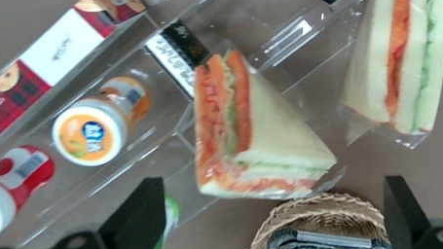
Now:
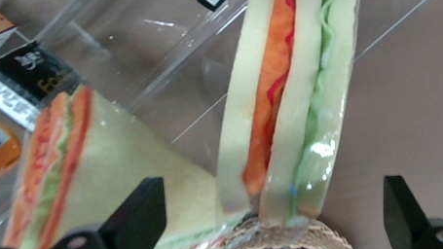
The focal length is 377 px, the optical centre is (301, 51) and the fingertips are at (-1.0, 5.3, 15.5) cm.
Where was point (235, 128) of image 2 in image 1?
[376, 72]
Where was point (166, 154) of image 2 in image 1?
[290, 106]
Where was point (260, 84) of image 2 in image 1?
[390, 47]
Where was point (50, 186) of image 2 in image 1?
[231, 111]
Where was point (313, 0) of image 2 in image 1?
out of view
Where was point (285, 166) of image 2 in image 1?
[409, 99]
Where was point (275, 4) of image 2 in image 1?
out of view
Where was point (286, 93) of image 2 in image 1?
[407, 55]
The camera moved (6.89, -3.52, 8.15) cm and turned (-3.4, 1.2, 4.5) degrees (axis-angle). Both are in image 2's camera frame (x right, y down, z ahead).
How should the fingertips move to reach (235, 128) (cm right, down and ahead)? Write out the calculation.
In image 1: (376, 72)
Lens distortion: small
With the camera's turn undone = (376, 72) rotated by (3.4, -1.2, -4.5) degrees = (368, 44)
Shift in x = 368 − 235 = 133 px
Pixels from centre = 368 − 301 = 67 px
Depth = (focal length × move right − pixels from centre × move ahead) ÷ shift = (377 × 6.89 − 67 × 8.15) ÷ 133 = (2597.53 − 546.05) ÷ 133 = 2051.48 ÷ 133 = 15.4 cm
Right of the camera = (x − centre x) × depth ÷ focal length = (235 − 301) × 15.4 ÷ 377 = -2.7 cm
Down from the camera = (y − centre y) × depth ÷ focal length = (128 − 51) × 15.4 ÷ 377 = 3.1 cm
Offset = (right, down, depth) − fingertips = (-2.7, 3.1, 15.4) − (-1.0, 5.3, 15.5) = (-1.7, -2.2, -0.1) cm
Would closing now pinch that exact spot? no
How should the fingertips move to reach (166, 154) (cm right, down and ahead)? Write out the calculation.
In image 1: (290, 106)
Lens distortion: small
With the camera's turn undone = (290, 106) rotated by (3.4, -1.2, -4.5) degrees = (286, 84)
Shift in x = 286 − 166 = 120 px
Pixels from centre = 286 − 301 = -15 px
Depth = (focal length × move right − pixels from centre × move ahead) ÷ shift = (377 × 6.89 − (-15) × 8.15) ÷ 120 = (2597.53 − (-122.25)) ÷ 120 = 2719.78 ÷ 120 = 22.7 cm
Right of the camera = (x − centre x) × depth ÷ focal length = (166 − 301) × 22.7 ÷ 377 = -8.1 cm
Down from the camera = (y − centre y) × depth ÷ focal length = (154 − 51) × 22.7 ÷ 377 = 6.2 cm
Offset = (right, down, depth) − fingertips = (-8.1, 6.2, 22.7) − (-1.0, 5.3, 15.5) = (-7.1, 0.9, 7.2) cm
Would closing now pinch that exact spot? no
